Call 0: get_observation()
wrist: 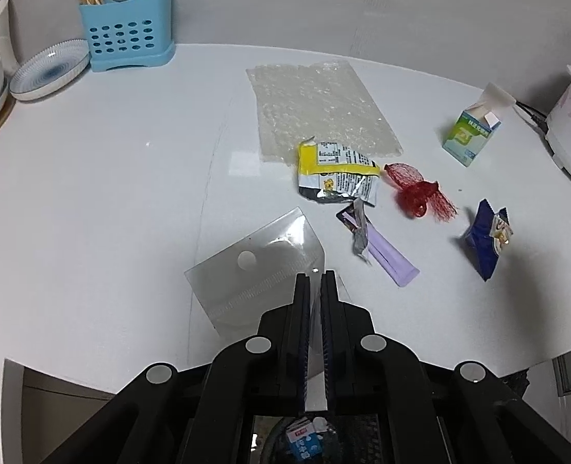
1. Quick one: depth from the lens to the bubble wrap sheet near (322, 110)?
40.8 cm
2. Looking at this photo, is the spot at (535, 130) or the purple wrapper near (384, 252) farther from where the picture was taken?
the spot at (535, 130)
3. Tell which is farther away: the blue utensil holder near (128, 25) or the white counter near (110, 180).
the blue utensil holder
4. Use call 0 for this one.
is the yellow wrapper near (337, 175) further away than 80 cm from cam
no
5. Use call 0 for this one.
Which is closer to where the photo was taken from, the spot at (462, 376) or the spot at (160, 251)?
the spot at (462, 376)
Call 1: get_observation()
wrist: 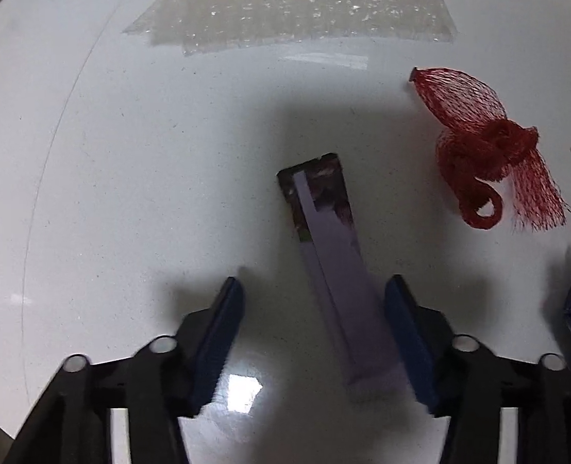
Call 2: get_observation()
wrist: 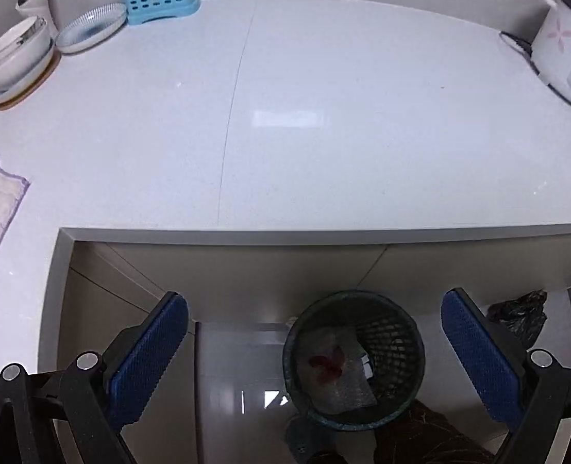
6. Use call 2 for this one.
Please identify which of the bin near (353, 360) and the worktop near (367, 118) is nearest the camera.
the worktop
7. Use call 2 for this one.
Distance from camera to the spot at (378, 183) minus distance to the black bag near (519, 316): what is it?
-56.8 cm
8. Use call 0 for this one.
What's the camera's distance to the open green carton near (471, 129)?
35.6 cm
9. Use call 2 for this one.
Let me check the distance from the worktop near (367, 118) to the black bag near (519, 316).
103.0 cm
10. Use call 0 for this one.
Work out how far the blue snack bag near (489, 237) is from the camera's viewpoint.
28.5 cm
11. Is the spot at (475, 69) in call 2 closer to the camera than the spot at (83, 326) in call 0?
no
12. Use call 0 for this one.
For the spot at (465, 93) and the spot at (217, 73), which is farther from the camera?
the spot at (465, 93)
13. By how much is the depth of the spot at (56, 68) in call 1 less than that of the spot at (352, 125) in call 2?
21.3 cm
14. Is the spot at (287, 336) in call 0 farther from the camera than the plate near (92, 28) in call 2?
no
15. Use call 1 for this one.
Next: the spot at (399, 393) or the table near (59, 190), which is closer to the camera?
the spot at (399, 393)
